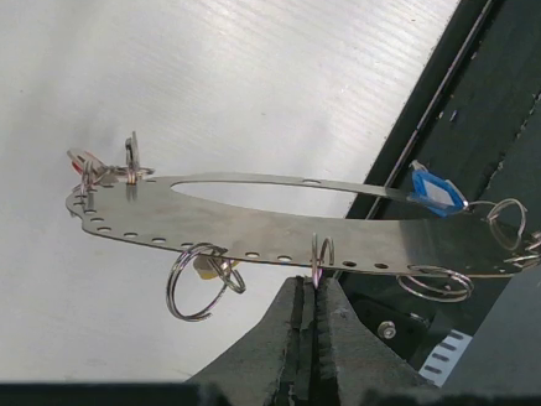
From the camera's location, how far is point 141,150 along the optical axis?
33.9cm

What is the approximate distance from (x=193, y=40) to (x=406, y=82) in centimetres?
13.9

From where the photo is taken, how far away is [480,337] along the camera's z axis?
1.390 ft

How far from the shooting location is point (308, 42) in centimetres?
33.5

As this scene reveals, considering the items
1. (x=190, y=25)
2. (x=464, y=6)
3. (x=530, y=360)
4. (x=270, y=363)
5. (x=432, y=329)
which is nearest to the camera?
(x=270, y=363)

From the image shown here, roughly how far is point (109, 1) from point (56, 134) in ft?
0.269

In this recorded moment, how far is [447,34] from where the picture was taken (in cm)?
34.8

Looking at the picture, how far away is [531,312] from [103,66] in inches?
14.60

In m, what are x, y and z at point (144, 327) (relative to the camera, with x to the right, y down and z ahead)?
(-0.085, 0.085, 0.373)

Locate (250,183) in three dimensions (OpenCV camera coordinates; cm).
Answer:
(-1.2, -1.2, 35.5)

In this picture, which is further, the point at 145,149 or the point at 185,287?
the point at 185,287

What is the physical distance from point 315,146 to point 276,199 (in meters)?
0.044

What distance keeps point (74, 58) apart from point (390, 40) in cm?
19.0

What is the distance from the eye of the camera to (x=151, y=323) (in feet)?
1.226

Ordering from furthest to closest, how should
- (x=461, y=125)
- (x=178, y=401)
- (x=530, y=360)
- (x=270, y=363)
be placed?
(x=530, y=360) > (x=461, y=125) > (x=270, y=363) > (x=178, y=401)

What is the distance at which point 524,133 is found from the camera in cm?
37.6

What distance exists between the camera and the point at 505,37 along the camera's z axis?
0.354 metres

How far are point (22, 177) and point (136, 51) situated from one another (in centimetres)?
10.1

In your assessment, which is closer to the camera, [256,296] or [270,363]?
[270,363]

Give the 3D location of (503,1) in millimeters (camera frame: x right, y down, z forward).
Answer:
(155, -134, 348)

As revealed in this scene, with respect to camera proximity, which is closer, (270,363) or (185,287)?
(270,363)

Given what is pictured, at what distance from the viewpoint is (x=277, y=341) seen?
0.314 feet

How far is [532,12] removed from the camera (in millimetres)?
352
